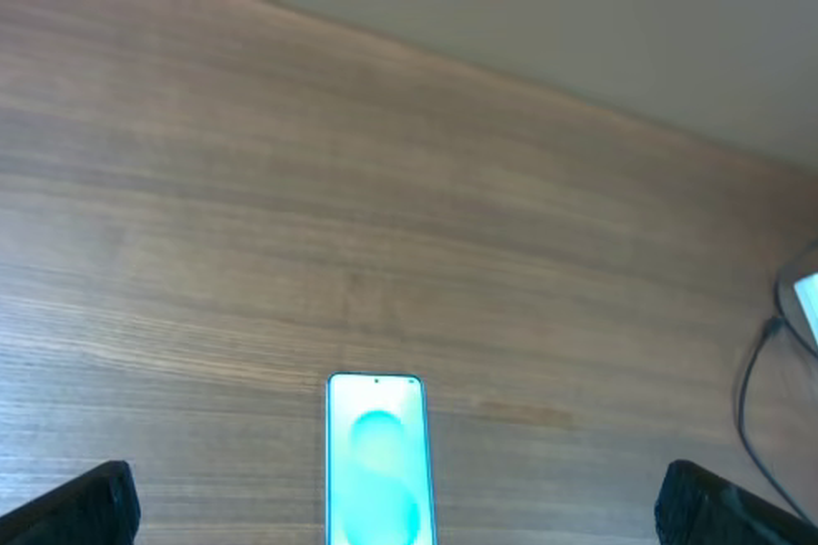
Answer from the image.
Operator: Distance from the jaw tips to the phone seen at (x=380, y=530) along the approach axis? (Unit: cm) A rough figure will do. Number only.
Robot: 17
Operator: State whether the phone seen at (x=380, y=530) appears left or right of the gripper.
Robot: left
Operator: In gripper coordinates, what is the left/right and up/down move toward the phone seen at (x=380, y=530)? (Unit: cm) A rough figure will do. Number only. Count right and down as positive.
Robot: (-1, 21)
